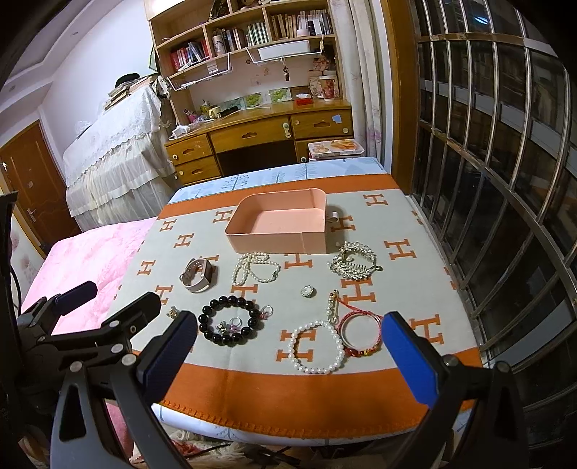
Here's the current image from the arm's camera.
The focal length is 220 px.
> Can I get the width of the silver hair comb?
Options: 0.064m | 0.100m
0.064m
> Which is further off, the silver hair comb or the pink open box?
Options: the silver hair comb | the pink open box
the pink open box
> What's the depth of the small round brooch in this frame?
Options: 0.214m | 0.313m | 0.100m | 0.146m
0.313m
